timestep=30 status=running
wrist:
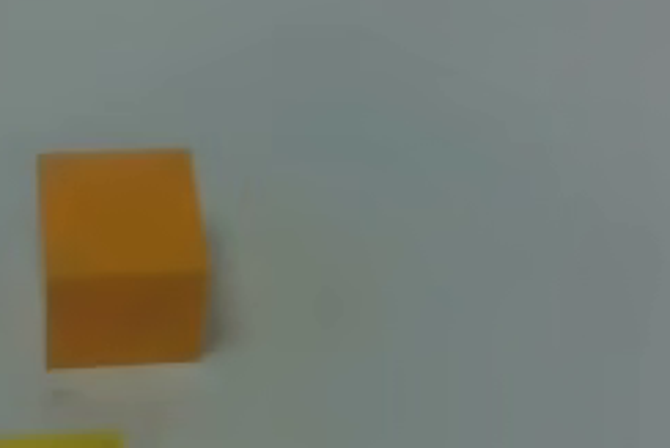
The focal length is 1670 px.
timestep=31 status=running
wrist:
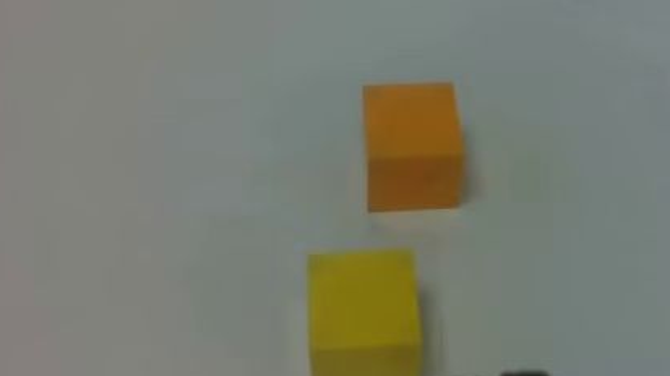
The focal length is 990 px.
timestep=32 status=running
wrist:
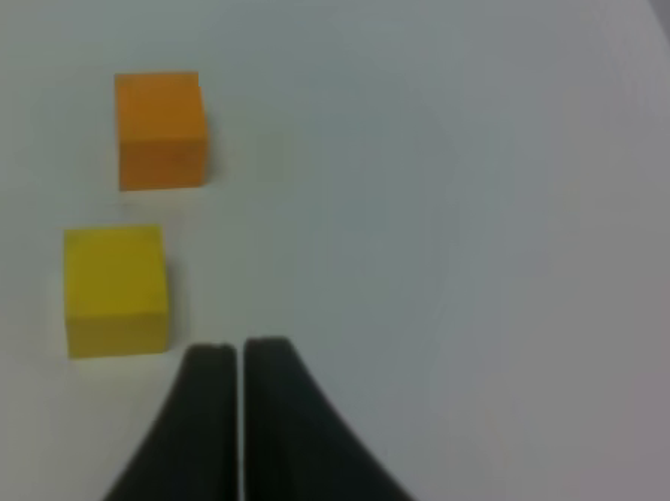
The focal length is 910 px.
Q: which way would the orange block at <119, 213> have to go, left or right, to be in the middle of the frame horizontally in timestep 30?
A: right
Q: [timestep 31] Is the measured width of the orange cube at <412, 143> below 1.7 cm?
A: no
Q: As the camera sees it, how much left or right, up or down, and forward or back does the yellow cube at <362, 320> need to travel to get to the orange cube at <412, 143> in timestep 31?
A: right by 1.6 cm, up by 6.6 cm, forward by 5.3 cm
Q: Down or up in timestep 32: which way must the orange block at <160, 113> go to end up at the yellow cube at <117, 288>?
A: down
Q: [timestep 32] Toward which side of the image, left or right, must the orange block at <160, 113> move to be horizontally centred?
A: right
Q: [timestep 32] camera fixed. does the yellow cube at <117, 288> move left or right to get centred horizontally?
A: right
